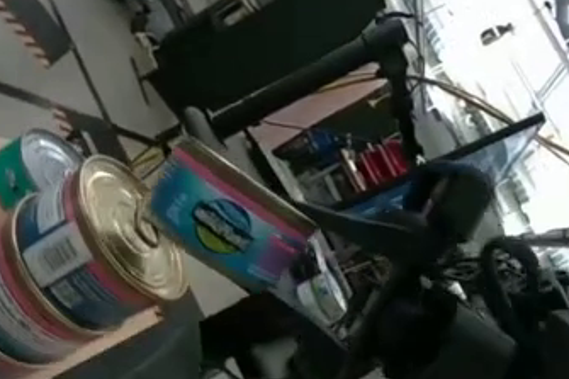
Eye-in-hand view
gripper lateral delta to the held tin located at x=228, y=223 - 2 in left
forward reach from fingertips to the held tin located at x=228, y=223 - 6 in
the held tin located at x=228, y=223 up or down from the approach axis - down
